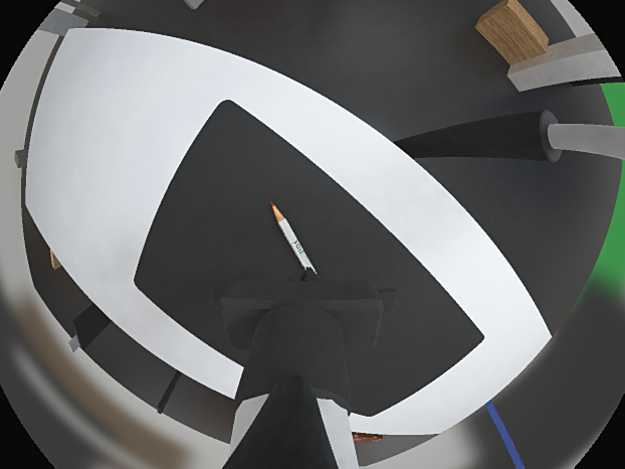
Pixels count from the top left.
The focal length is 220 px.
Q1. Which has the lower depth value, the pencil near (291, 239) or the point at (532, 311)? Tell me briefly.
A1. The pencil near (291, 239).

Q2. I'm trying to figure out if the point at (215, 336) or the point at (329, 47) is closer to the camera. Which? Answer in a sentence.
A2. That would be the point at (215, 336).

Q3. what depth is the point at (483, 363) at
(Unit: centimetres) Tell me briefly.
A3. Roughly 33.4 cm.

